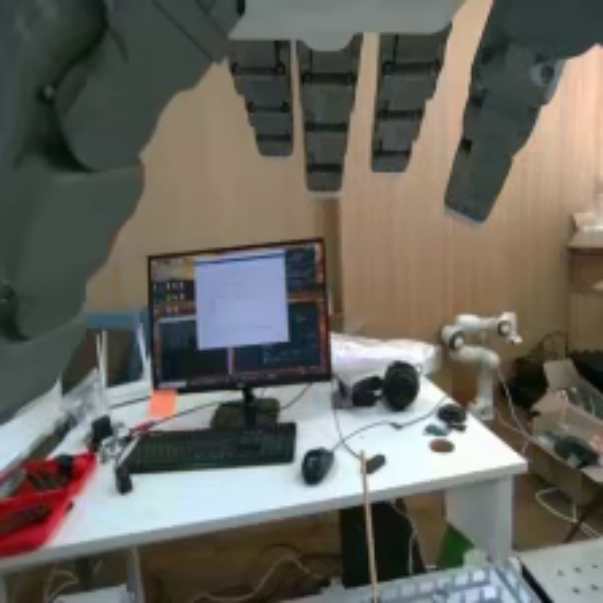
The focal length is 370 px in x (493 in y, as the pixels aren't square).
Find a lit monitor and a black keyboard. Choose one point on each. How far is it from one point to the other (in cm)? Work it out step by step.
Lit monitor: pixel (176, 356), depth ≈ 109.5 cm
Black keyboard: pixel (208, 450), depth ≈ 93.9 cm
Difference across the image ≈ 21.3 cm
Depth difference = 109.5 − 93.9 = 15.6 cm
Straight-line distance = √(difference across the image² + depth difference²) = √(21.3² + 15.6²) = 26.4 cm
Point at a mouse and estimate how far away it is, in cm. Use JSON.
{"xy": [316, 467], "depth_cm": 81.1}
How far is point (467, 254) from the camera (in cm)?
276.0
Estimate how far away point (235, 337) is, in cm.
109.3
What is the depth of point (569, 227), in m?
2.902
